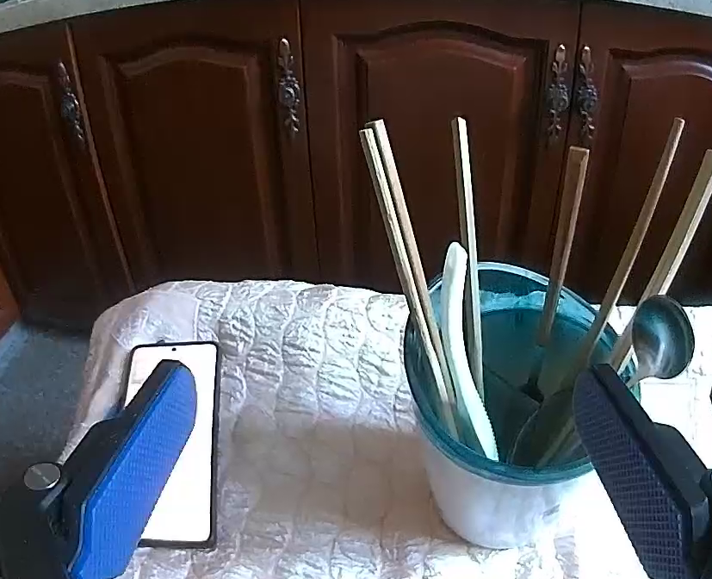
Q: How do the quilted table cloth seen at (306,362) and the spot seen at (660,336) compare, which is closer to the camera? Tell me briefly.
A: The spot seen at (660,336) is nearer.
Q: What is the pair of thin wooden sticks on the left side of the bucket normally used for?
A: Such sticks appear to be chopsticks, which are normally used for picking up food.
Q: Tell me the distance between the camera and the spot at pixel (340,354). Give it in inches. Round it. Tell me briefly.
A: 15 inches.
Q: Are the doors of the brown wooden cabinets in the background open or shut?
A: The cabinet doors are shut.
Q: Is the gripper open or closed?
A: The gripper is open.
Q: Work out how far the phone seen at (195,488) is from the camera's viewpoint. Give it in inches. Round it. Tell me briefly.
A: 13 inches or so.
